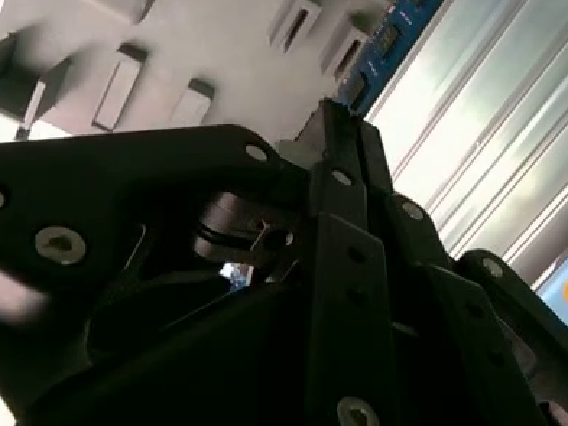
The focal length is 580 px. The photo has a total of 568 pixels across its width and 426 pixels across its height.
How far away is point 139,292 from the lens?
0.324 feet

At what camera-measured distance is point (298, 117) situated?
0.38 m

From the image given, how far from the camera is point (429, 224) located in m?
0.13

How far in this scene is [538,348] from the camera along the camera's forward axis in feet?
0.36

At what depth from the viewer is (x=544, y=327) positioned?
111 millimetres

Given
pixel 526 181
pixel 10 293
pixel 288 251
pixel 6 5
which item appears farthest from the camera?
pixel 526 181

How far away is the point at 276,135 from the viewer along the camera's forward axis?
383 millimetres

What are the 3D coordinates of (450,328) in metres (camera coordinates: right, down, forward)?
(0.026, 0.018, 0.090)

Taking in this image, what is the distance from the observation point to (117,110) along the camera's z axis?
36.4cm

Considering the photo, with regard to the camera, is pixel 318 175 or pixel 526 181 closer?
pixel 318 175

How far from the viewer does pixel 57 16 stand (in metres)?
0.34

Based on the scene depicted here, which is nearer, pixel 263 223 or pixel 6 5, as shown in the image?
pixel 263 223

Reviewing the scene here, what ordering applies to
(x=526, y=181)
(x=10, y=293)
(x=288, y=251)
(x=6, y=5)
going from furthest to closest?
(x=526, y=181) → (x=6, y=5) → (x=288, y=251) → (x=10, y=293)

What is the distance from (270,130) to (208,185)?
28.0cm

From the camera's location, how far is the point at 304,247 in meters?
0.10

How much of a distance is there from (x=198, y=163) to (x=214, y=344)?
0.125ft

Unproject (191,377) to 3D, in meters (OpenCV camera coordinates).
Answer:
(-0.011, 0.020, 0.071)

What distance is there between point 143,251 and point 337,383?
46 millimetres

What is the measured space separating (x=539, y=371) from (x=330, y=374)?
0.06 metres

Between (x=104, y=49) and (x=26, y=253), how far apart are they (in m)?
0.31

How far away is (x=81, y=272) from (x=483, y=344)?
2.37 inches

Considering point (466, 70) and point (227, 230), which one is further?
point (466, 70)

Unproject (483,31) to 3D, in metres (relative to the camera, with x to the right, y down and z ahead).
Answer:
(0.125, -0.114, 0.349)
